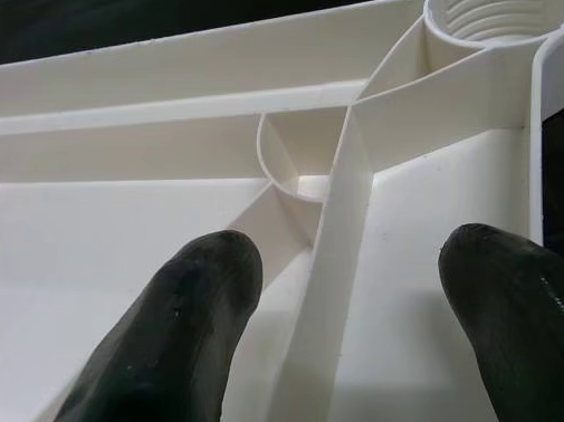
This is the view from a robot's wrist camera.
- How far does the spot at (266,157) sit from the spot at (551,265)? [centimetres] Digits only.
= 12.2
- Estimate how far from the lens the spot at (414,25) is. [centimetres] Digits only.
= 17.3
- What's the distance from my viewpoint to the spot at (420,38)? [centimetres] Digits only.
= 17.5
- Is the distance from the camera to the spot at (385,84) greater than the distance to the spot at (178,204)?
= No
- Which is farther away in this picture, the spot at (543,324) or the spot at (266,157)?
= spot at (266,157)
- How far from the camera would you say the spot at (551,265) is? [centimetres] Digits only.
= 6.8
